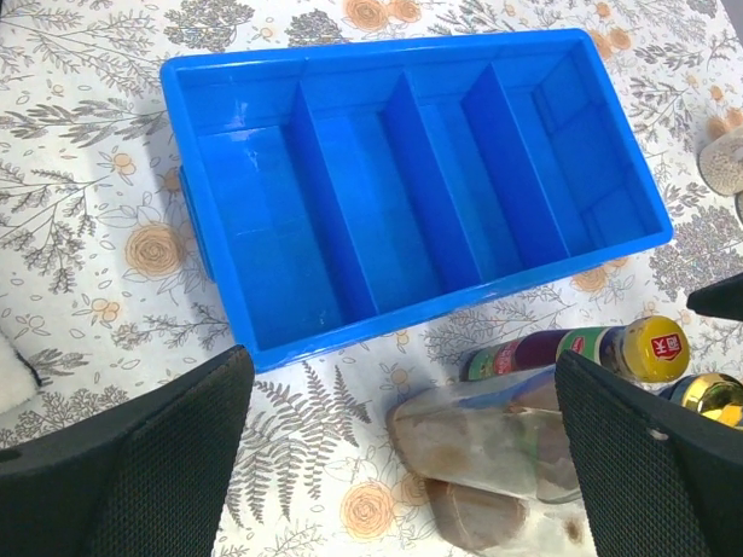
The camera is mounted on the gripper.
[request] Quick one: depth of the blue tray located at 416,177?
[reply] 42.3 cm
[request] Estimate how far the blue tray located at 416,177 lies from the yellow-capped sauce bottle located at 639,349 in the physical scene.
[reply] 23.8 cm
[request] the blue tray located at 416,177, width
[reply] 19.7 cm
[request] How far into the scene is the yellow-capped sauce bottle located at 639,349, counting from the camera?
[reply] 24.7 cm
